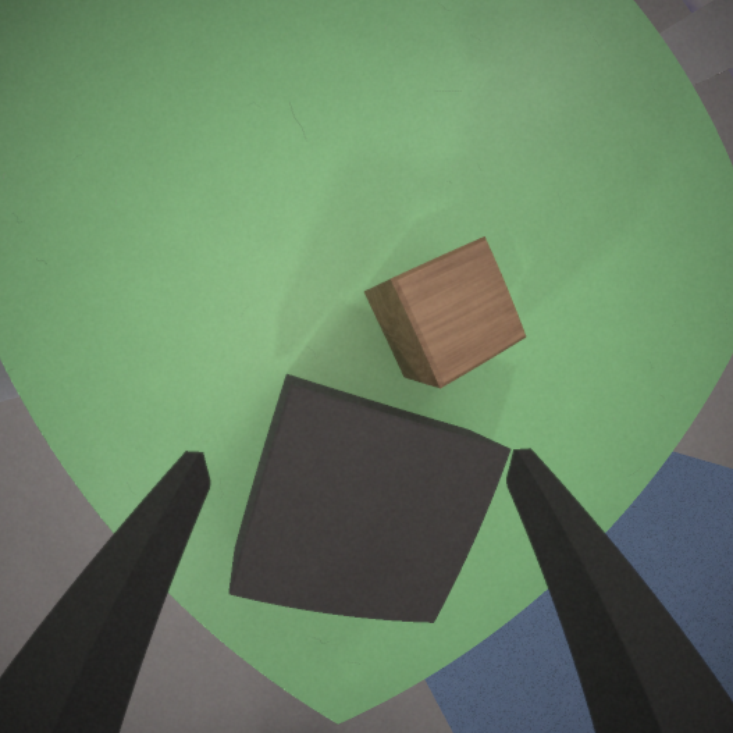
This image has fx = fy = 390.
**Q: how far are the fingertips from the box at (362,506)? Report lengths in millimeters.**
27 mm

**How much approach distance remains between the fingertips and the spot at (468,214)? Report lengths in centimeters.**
9.0 cm

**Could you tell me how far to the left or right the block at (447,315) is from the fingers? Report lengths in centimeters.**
right: 2.7 cm

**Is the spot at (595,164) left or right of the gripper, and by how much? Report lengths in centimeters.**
right: 13.6 cm

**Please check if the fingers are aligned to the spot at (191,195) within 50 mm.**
no

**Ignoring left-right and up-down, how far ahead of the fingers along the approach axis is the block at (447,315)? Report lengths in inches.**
1.4 in

